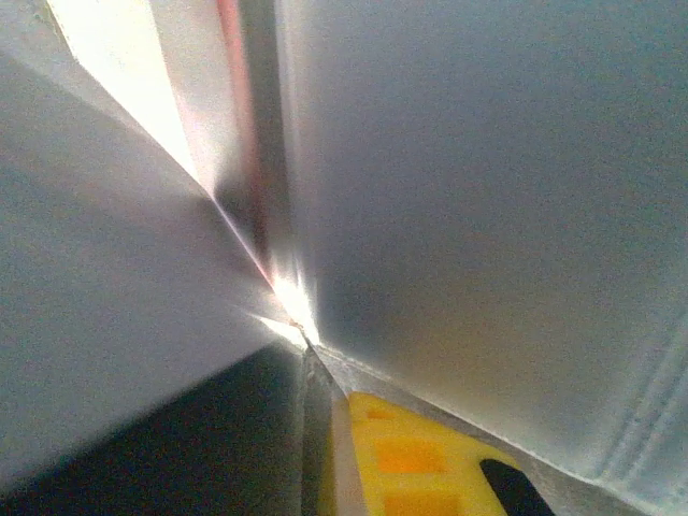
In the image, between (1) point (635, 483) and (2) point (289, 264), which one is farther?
(2) point (289, 264)

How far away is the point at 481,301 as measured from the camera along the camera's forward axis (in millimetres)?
74

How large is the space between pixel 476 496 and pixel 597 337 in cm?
3.0

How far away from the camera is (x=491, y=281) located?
7.1cm

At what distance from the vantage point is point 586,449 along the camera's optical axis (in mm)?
73

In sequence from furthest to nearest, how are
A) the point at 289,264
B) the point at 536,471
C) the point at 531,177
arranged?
the point at 289,264, the point at 536,471, the point at 531,177

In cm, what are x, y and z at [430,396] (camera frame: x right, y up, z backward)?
(1.8, -3.1, -9.2)

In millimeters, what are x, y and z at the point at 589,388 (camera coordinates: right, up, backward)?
(39, -22, -67)

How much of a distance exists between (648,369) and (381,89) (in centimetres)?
5.8

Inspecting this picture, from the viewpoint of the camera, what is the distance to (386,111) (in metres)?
0.07

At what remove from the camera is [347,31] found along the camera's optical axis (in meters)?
0.07

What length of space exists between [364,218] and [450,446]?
0.04m

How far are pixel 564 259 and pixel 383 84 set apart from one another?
0.04 meters

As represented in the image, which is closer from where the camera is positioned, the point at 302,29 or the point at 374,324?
the point at 302,29

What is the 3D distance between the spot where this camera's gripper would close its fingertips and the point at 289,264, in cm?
3.8

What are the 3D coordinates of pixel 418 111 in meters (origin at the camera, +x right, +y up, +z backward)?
(0.011, 0.022, -0.064)

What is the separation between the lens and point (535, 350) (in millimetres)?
71

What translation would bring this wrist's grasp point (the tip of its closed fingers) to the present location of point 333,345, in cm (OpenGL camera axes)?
(-0.4, 1.2, -1.3)

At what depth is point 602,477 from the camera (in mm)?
74

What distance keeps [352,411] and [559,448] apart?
0.04 metres

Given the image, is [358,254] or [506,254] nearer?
[506,254]

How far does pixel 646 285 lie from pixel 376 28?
5.2cm

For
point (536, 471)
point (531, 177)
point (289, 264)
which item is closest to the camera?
point (531, 177)

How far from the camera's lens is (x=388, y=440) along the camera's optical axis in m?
0.07

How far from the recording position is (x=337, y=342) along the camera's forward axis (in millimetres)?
105
